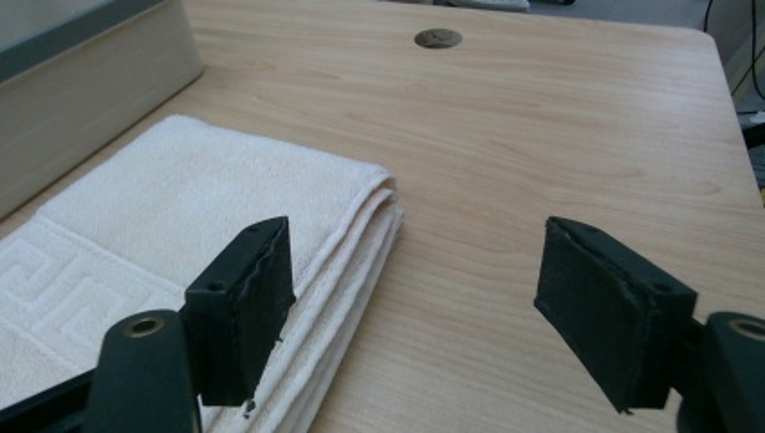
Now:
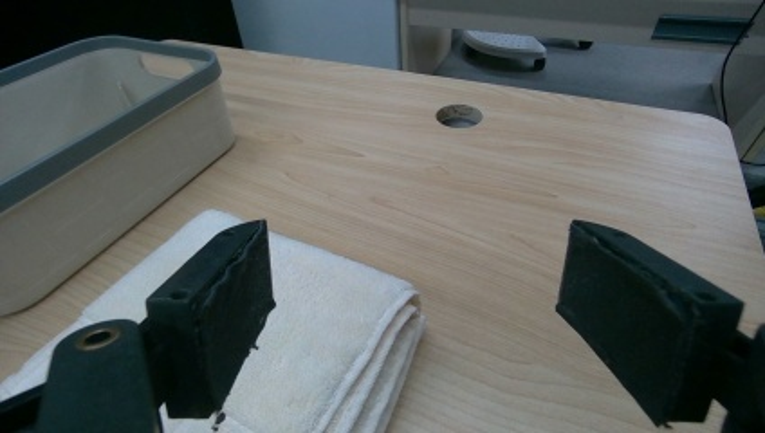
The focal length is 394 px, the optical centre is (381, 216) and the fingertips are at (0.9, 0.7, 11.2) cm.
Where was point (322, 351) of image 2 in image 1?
[293, 231]
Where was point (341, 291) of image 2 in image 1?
[313, 177]
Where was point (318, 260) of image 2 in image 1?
[288, 151]
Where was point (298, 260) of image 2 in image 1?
[267, 152]
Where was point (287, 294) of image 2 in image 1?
[257, 184]
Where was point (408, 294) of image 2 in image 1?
[383, 177]
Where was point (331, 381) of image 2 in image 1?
[303, 258]
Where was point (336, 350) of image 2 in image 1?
[308, 229]
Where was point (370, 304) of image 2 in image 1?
[344, 185]
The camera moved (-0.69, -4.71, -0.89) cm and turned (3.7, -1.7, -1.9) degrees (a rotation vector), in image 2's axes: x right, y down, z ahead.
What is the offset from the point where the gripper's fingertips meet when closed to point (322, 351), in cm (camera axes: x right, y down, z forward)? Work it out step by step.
Match in image 1: (293, 231)
Lens distortion: small
With the camera's turn undone = (293, 231) rotated by (-3.7, 1.7, 1.9) degrees = (304, 254)
Shift in y = 254 - 351 = -97 px
Pixels from centre = 254 - 216 = 38 px
Depth = (focal length × move down - pixels from centre × move ahead) / shift = (394 × (-4.71) - 38 × (-0.89)) / (-97) = (-1855.74 - (-33.82)) / (-97) = -1821.92 / (-97) = 18.8 cm
Right of the camera = (x - centre x) × depth / focal length = (322 - 381) × 18.8 / 394 = -2.8 cm
Down from the camera = (y - centre y) × depth / focal length = (351 - 216) × 18.8 / 394 = 6.4 cm
Offset = (right, down, depth) - fingertips = (-2.8, 6.4, 18.8) - (0.9, 0.7, 11.2) = (-3.7, 5.7, 7.6) cm
Between the fingers? no
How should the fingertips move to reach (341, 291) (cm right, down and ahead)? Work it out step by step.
Match in image 1: (313, 177)
Lens distortion: small
With the camera's turn undone = (313, 177) rotated by (-3.7, 1.7, 1.9) degrees = (326, 201)
Shift in y = 201 - 291 = -90 px
Pixels from centre = 201 - 216 = -15 px
Depth = (focal length × move down - pixels from centre × move ahead) / shift = (394 × (-4.71) - (-15) × (-0.89)) / (-90) = (-1855.74 - 13.35) / (-90) = -1869.09 / (-90) = 20.8 cm
Right of the camera = (x - centre x) × depth / focal length = (341 - 381) × 20.8 / 394 = -2.1 cm
Down from the camera = (y - centre y) × depth / focal length = (291 - 216) × 20.8 / 394 = 4.0 cm
Offset = (right, down, depth) - fingertips = (-2.1, 4.0, 20.8) - (0.9, 0.7, 11.2) = (-3.0, 3.3, 9.6) cm
Between the fingers? no
